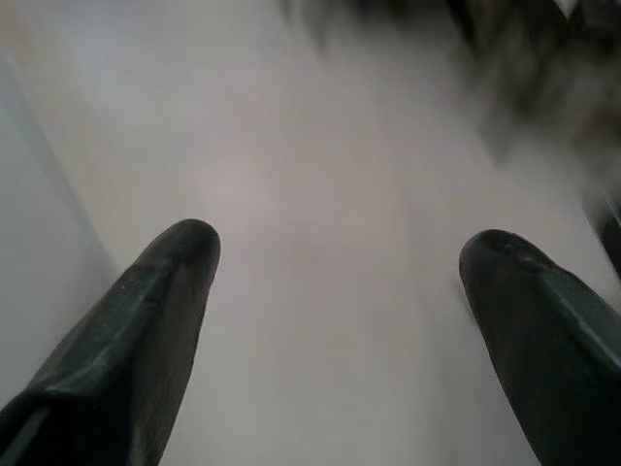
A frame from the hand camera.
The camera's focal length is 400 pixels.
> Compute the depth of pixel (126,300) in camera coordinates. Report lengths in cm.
About 6.3 cm.
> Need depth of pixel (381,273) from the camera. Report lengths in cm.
About 79.9 cm.
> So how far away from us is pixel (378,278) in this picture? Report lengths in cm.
About 79.8 cm.
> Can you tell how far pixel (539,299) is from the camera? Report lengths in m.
About 0.069 m.
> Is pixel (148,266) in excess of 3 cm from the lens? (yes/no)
Yes.
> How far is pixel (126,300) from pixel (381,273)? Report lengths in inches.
About 29.9 in.
